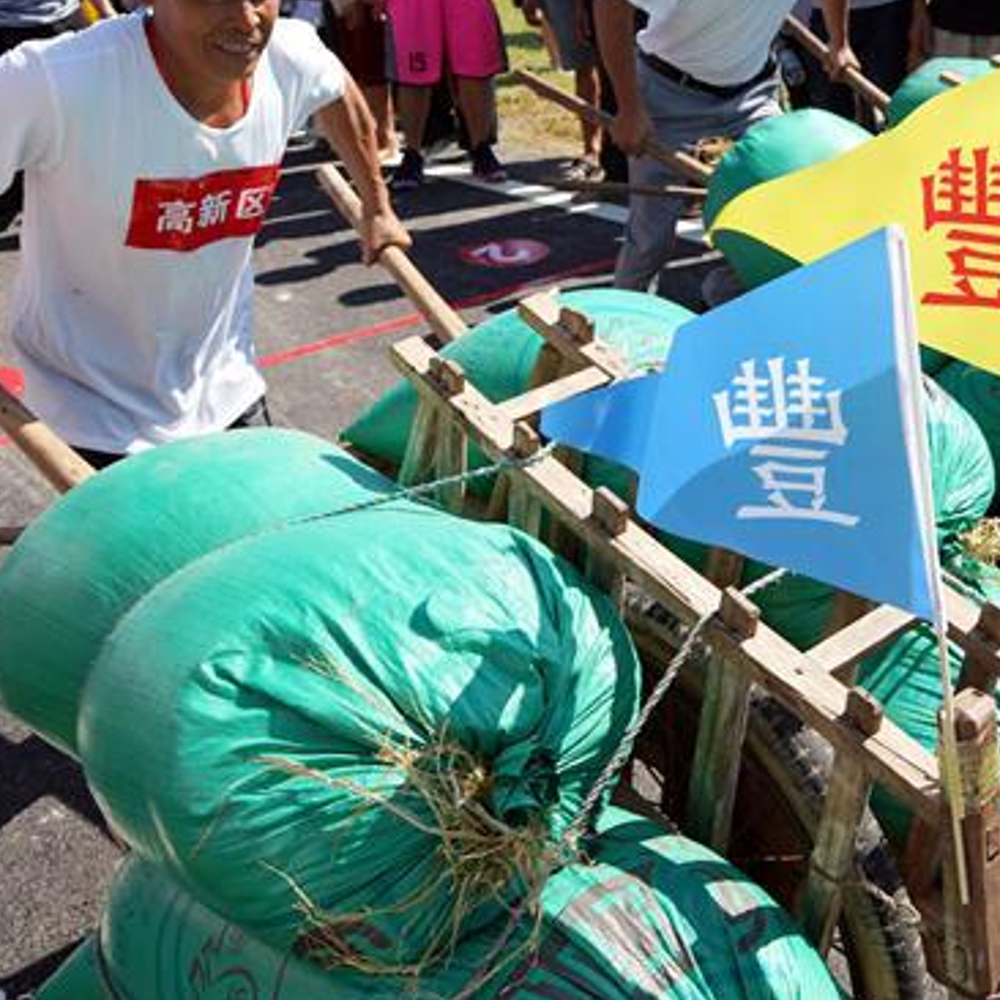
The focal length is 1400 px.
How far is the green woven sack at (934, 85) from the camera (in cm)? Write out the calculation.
Opposite edges: (885, 119), (990, 60)
Physical span ~ 42.1 cm
Span in pixels = sqrt((990 - 885)**2 + (119 - 60)**2) = 120 px
Depth = focal length * physical span / span in pixels = 1400 * 42.1 / 120 = 491.2 cm
